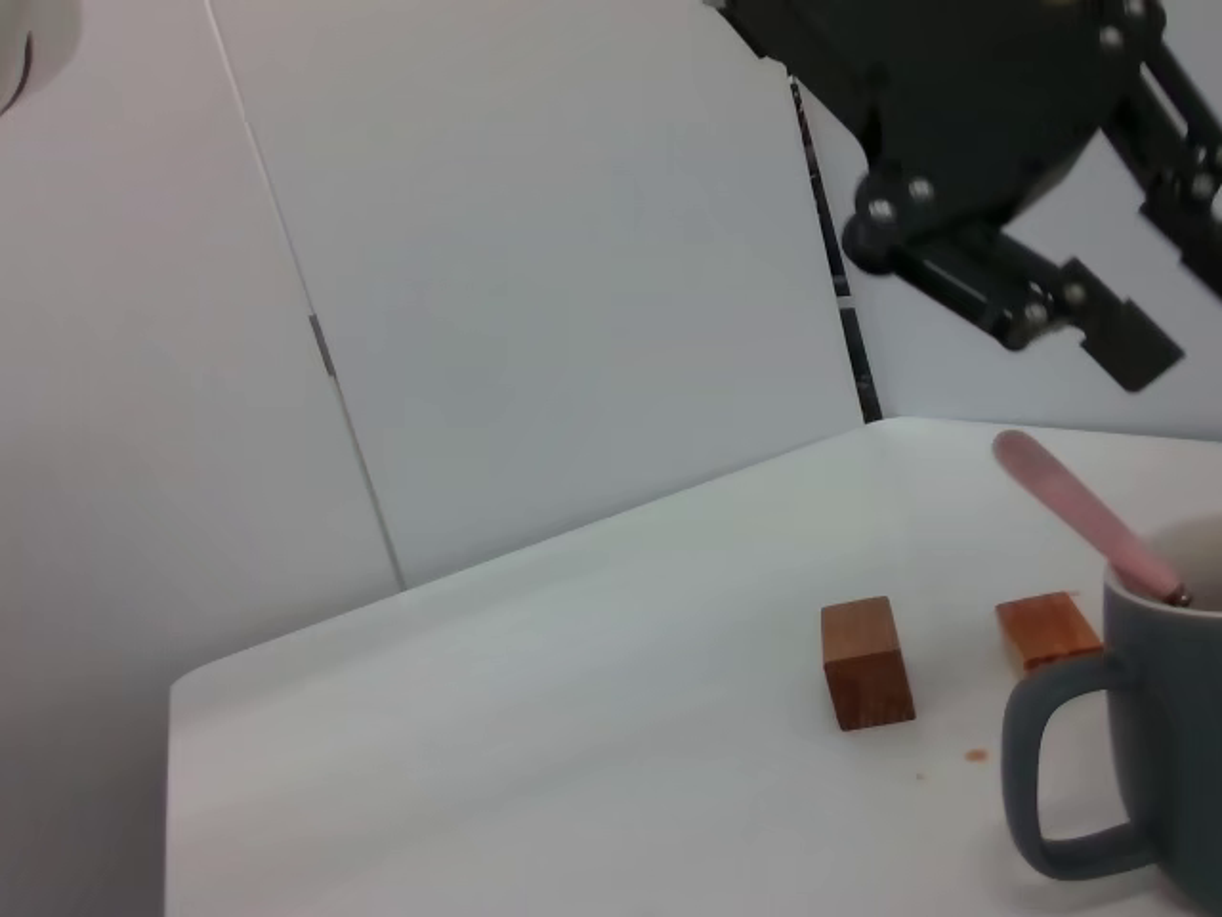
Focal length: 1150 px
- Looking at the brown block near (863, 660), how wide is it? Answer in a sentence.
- The width of the brown block near (863, 660) is 0.029 meters.
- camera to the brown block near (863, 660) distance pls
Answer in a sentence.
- The brown block near (863, 660) appears at a camera distance of 0.443 meters.
